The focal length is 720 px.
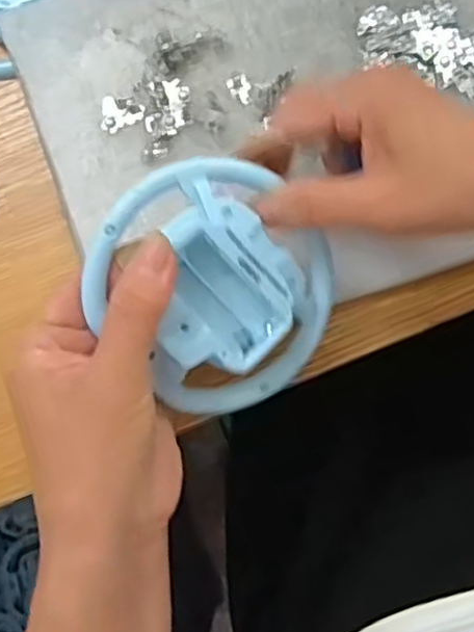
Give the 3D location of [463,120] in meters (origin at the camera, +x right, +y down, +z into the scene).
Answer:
(0.088, -0.076, 0.268)

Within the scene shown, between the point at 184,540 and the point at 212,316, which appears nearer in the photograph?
the point at 212,316

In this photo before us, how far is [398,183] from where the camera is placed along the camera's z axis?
0.268 metres

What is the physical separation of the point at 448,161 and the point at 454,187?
1.0cm

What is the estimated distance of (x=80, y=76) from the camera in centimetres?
36.8

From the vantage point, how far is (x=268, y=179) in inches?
11.79

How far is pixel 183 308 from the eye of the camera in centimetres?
28.9

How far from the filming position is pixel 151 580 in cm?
28.5

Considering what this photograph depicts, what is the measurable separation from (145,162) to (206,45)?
2.80 inches

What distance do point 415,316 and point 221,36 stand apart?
0.576ft

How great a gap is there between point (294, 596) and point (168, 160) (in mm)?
237

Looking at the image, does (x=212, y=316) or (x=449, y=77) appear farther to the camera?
(x=449, y=77)

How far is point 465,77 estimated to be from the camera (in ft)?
1.153

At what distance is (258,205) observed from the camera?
29.6cm

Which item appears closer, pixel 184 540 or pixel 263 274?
pixel 263 274

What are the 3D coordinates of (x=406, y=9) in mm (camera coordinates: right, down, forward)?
(90, -162, 359)

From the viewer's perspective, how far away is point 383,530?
0.418 m

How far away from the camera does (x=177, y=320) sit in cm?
28.9

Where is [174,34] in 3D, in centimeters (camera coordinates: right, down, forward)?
(-3.4, -15.0, 36.8)

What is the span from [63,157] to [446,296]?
204 mm

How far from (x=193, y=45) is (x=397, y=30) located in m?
0.107
